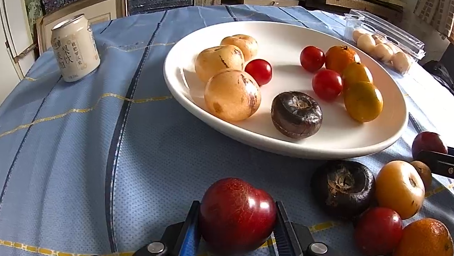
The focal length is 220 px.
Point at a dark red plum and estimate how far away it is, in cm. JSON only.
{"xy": [237, 217], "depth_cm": 9.5}
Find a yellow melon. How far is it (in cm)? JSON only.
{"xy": [400, 189], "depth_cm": 11.1}
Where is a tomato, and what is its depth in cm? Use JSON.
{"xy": [378, 231], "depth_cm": 10.0}
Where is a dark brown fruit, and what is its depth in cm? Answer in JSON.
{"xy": [296, 114], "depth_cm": 15.1}
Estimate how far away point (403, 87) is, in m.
0.270
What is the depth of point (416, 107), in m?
0.234
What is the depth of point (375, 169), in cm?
15.7
